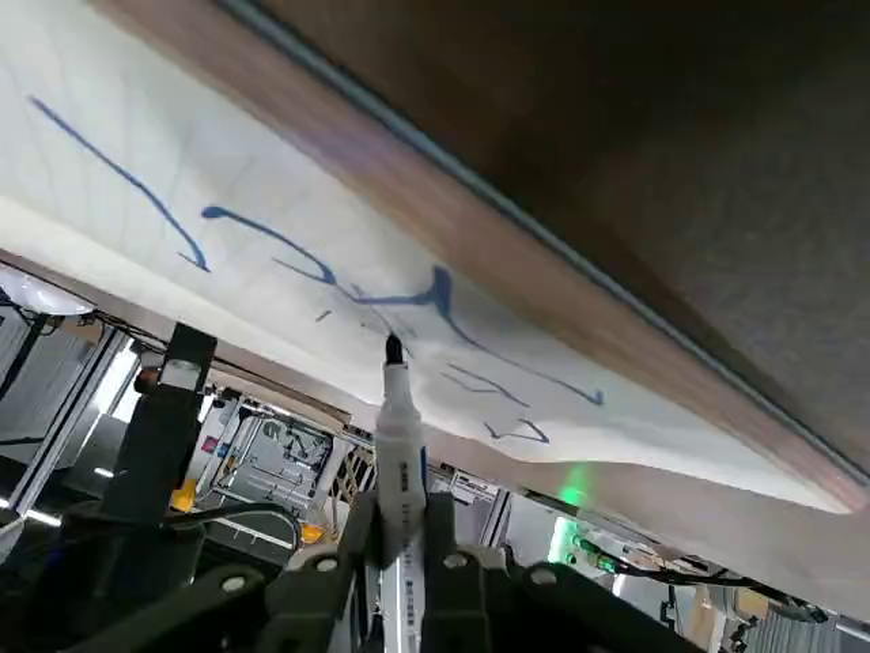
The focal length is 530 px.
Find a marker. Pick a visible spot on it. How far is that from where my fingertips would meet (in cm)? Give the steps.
Where the fingertips would meet: pixel (407, 513), depth ~ 15.6 cm
Marker: pixel (397, 434), depth ~ 13.6 cm
Ahead = object depth - fingertip depth = 13.6 - 15.6 = -2.0 cm
Right of the fingertips ~ -0.2 cm
Down from the fingertips ~ -2.7 cm
Distance = sqrt(ahead**2 + right**2 + down**2) = sqrt((-2.0)**2 + (-0.2)**2 + (-2.7)**2) = 3.4 cm
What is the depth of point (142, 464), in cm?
24.2
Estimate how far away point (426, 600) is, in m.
0.096
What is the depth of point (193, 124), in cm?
6.8
